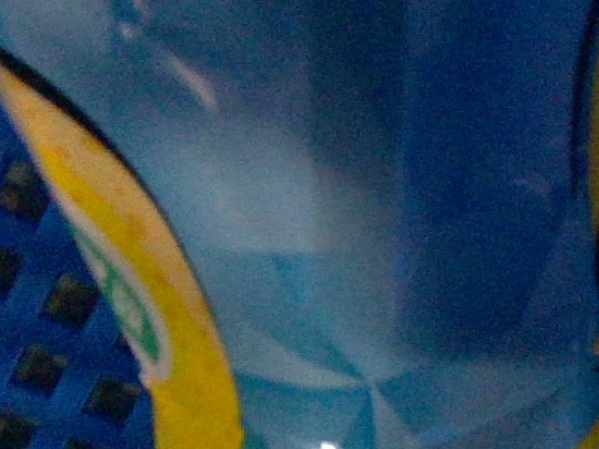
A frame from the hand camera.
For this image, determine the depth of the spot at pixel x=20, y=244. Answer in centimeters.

10.7 centimeters

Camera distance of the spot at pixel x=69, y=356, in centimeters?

11.3 centimeters

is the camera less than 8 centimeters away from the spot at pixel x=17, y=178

no

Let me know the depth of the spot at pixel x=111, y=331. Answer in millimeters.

112 millimeters

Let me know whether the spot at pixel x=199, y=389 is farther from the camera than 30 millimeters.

yes

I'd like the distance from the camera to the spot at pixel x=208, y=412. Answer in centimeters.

6.7 centimeters

